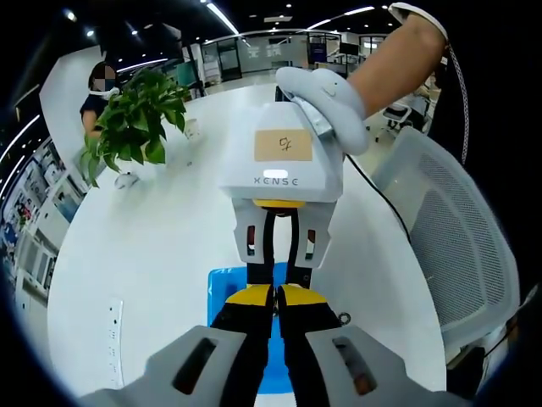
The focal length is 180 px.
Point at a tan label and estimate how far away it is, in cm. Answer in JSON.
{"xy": [273, 144], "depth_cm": 7.9}
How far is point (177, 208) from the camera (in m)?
0.381
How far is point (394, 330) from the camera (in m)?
0.170
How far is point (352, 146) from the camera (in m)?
0.083
